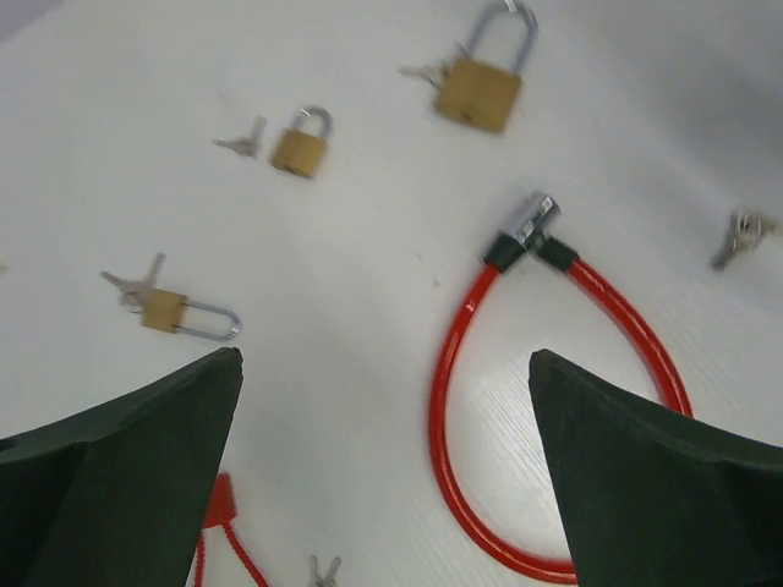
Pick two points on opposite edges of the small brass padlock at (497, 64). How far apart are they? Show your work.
Real size: about 4.8 cm
Edge pixels: (465, 51), (519, 74)
Size in pixels = sqrt((519 - 465)^2 + (74 - 51)^2) = 59 px
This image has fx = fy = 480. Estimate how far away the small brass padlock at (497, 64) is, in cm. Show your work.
Depth = focal length * real size / size in pixels = 480 * 4.8 / 59 = 39.1 cm
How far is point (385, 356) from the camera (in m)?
0.340
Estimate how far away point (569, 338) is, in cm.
32.8
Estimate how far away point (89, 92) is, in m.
0.419
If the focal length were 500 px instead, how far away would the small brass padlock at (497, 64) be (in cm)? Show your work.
Depth = focal length * real size / size in pixels = 500 * 4.8 / 59 = 40.7 cm
